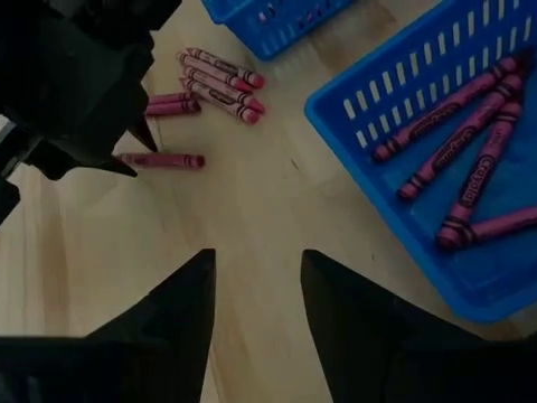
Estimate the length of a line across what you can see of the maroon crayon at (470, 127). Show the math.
Physical size ≈ 8.1 cm
Opposite edges: (402, 199), (520, 76)
Size in the image = √((520 − 402)² + (199 − 76)²) = 170 px
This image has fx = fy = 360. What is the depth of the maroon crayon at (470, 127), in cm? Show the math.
Distance from the camera = focal length × physical size ÷ size in the image = 360 × 8.1 ÷ 170 = 17.2 cm
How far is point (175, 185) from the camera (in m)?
0.268
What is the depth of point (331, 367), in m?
0.085
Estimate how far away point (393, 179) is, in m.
0.192
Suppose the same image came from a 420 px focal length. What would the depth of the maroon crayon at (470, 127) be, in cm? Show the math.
Distance from the camera = focal length × physical size ÷ size in the image = 420 × 8.1 ÷ 170 = 20.0 cm
